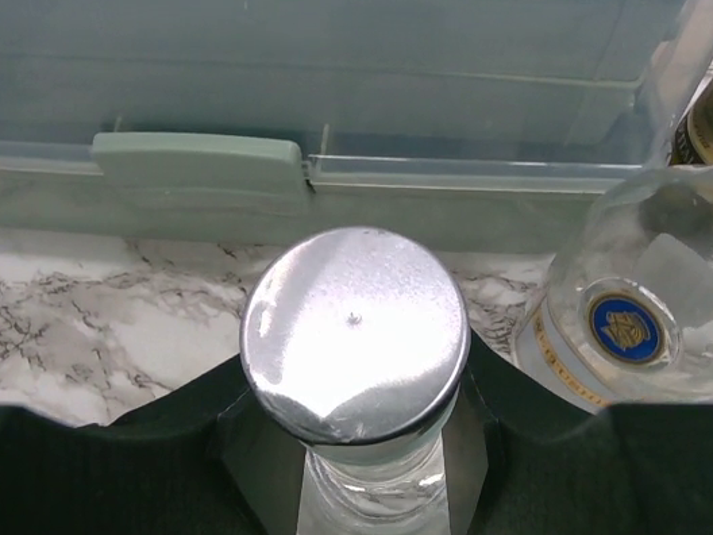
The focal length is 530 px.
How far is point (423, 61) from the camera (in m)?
0.205
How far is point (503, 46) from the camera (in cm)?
19.9
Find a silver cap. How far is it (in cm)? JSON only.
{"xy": [355, 339], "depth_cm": 7.5}
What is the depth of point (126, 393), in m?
0.311
